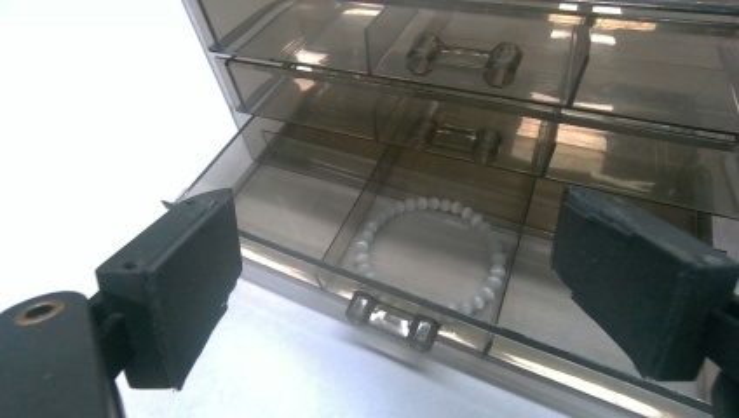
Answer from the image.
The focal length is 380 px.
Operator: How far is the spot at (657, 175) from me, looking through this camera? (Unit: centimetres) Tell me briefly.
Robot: That's 13.0 cm.
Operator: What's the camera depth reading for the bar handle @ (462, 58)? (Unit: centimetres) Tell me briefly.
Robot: That's 12.3 cm.
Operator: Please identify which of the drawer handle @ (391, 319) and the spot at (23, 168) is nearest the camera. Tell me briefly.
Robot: The drawer handle @ (391, 319) is the nearer one.
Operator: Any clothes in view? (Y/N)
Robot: N
